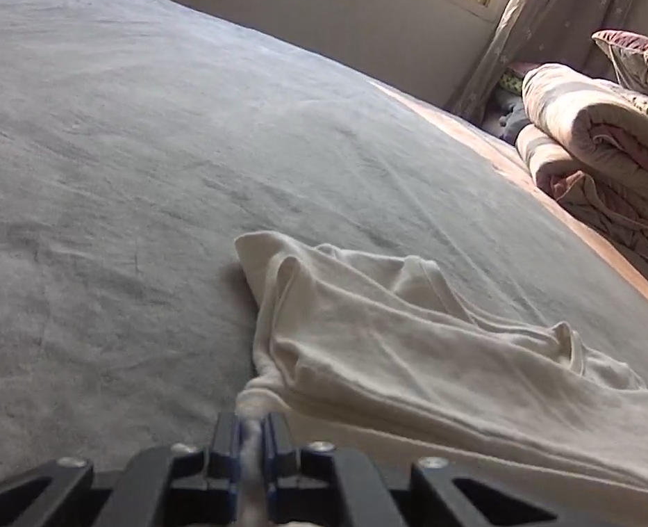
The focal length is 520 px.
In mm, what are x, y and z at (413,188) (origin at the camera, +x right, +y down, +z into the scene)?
(98, -81, 555)

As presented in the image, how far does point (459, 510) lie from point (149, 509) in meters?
0.05

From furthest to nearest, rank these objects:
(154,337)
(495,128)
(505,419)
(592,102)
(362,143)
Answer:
(495,128) > (592,102) > (362,143) > (505,419) > (154,337)

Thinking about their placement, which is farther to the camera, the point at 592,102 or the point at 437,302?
the point at 592,102

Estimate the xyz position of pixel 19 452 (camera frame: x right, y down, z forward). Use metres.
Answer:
(-0.090, 0.056, 0.129)

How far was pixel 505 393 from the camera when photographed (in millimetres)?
261

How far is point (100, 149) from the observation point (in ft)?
1.07

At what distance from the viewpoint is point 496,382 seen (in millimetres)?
263

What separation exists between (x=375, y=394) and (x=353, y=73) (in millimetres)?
1243

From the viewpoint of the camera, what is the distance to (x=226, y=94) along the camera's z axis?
590 mm

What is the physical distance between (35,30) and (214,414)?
630 millimetres

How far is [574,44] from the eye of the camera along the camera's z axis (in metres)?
2.12

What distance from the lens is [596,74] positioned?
2.13 metres

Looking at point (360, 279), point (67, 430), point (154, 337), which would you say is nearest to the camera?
point (67, 430)

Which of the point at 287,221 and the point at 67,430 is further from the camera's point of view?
the point at 287,221

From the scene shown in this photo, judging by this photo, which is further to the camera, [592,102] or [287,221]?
[592,102]

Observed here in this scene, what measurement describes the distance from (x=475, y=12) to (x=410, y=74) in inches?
17.65

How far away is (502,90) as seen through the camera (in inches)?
81.78

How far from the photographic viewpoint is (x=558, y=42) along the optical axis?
2.12m

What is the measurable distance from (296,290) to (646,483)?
216 millimetres

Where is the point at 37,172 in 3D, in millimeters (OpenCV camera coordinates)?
(-165, -56, 269)

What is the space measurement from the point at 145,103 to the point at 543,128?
1.02 meters

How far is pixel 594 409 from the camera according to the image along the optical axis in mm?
298
